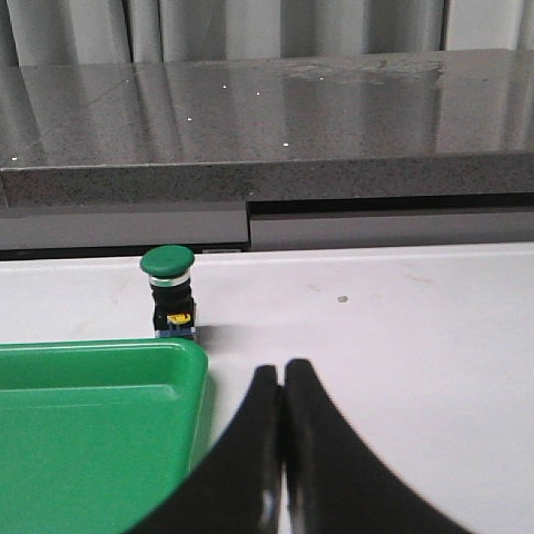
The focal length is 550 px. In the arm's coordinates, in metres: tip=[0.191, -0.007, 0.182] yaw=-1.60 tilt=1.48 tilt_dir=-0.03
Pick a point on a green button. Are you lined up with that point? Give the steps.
Green button: pixel (168, 260)
Going straight down, the gripper lands: below the image
Gap right in the image: about -0.087 m
Gap up in the image: about 0.258 m
Image right, in the arm's axes = (cos(yaw), sin(yaw)) = (cos(-1.60), sin(-1.60)) = (-0.029, -1.000)
Image up, in the arm's axes = (-sin(yaw), cos(yaw)) = (1.000, -0.029)
Move = gap right * image right + gap up * image up = -0.087 * (-0.029, -1.000) + 0.258 * (1.000, -0.029) = (0.261, 0.080) m
Goal = tip + move = (0.191, -0.007) + (0.261, 0.080) = (0.452, 0.073) m
Length of the move = sqrt(0.261^2 + 0.080^2) = 0.273 m
Lined up (within 0.02 m)? 0.273 >= 0.02, so no
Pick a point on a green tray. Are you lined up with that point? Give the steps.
Green tray: pixel (57, 438)
Going straight down, the gripper lands: below the image
Gap right in the image: about -0.151 m
Gap up in the image: about 0.171 m
Image right, in the arm's axes = (cos(yaw), sin(yaw)) = (cos(-1.60), sin(-1.60)) = (-0.029, -1.000)
Image up, in the arm's axes = (-sin(yaw), cos(yaw)) = (1.000, -0.029)
Move = gap right * image right + gap up * image up = -0.151 * (-0.029, -1.000) + 0.171 * (1.000, -0.029) = (0.175, 0.146) m
Goal = tip + move = (0.191, -0.007) + (0.175, 0.146) = (0.366, 0.139) m
Length of the move = sqrt(0.175^2 + 0.146^2) = 0.228 m
Lined up (within 0.02 m)? 0.228 >= 0.02, so no
